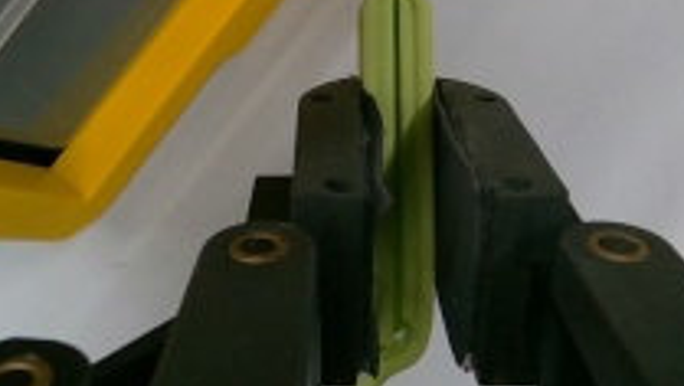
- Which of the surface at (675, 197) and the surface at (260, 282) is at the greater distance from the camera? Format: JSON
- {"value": "surface at (675, 197)"}
